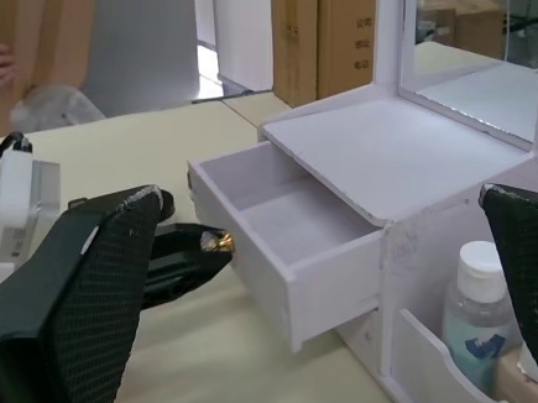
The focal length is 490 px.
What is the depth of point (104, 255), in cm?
7.2
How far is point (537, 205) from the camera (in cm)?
8.3
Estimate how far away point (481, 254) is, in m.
0.226
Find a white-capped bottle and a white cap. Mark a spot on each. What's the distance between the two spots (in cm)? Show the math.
White-capped bottle: pixel (479, 331), depth ≈ 23.0 cm
White cap: pixel (481, 279), depth ≈ 22.4 cm
Gap across the image ≈ 2.6 cm
Depth gap = 23.0 - 22.4 = 0.6 cm
Total distance = √(gap across the image² + depth gap²) = √(2.6² + 0.6²) = 2.7 cm
